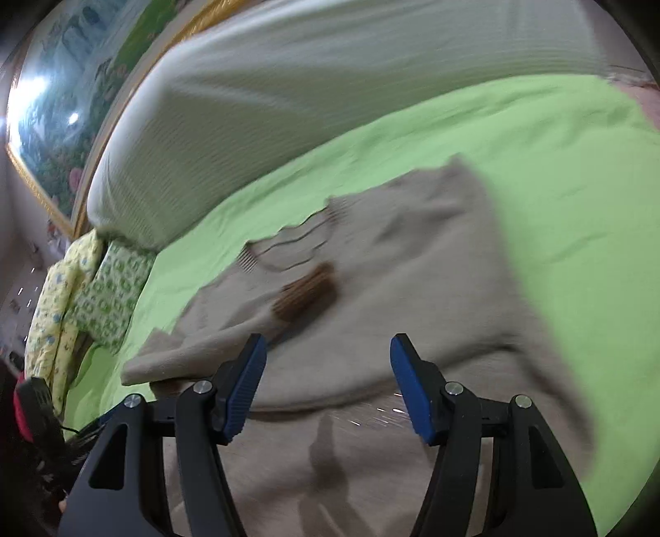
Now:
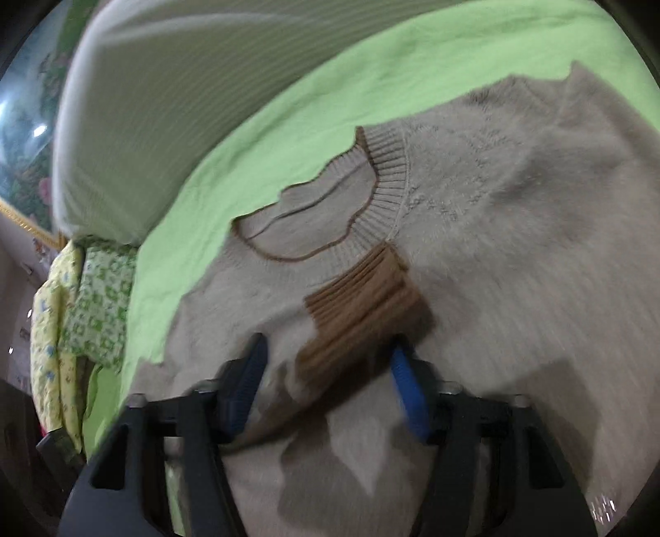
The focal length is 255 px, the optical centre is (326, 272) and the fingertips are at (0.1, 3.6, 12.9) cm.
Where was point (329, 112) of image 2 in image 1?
[318, 181]
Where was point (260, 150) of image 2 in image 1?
[270, 199]
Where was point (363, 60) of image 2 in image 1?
[346, 147]
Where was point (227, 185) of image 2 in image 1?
[244, 219]
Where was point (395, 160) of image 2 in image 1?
[342, 218]
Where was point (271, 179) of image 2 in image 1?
[275, 220]
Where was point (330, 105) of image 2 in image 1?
[320, 176]
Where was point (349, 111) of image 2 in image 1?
[330, 182]
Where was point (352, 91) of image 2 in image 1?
[335, 168]
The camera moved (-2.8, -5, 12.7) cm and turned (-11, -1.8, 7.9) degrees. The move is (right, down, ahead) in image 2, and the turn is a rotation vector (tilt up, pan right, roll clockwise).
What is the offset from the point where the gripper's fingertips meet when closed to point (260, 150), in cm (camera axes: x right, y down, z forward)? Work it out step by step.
In image 1: (270, 199)
Lens distortion: too large to triangulate
Estimated depth ≈ 27.0 cm
Right of the camera ≈ -7.7 cm
Down from the camera ≈ -14.5 cm
From the fingertips = (right, down, depth) - fingertips = (-7.7, -14.5, 27.0) - (0.1, 3.6, 12.9) = (-7.8, -18.1, 14.1) cm
If I closed now, would that point be between the fingertips? no
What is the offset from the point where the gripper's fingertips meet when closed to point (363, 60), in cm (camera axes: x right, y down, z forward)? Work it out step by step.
In image 1: (346, 147)
Lens distortion: too large to triangulate
Estimated depth ≈ 19.0 cm
Right of the camera ≈ 3.8 cm
Down from the camera ≈ -21.6 cm
From the fingertips = (right, down, depth) - fingertips = (3.8, -21.6, 19.0) - (0.1, 3.6, 12.9) = (3.7, -25.2, 6.1) cm
If I closed now, would that point be between the fingertips? no
